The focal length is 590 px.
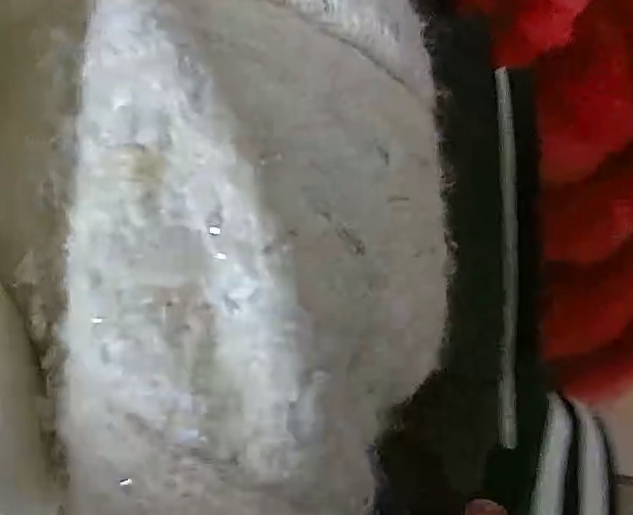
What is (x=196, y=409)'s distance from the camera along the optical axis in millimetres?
84

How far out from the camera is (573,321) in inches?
10.47

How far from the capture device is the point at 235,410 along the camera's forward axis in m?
0.085

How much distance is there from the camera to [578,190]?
0.255m

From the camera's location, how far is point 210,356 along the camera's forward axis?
8.4 cm

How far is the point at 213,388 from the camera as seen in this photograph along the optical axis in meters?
0.084

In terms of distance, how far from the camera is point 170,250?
82mm

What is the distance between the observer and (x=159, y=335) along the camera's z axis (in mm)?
81
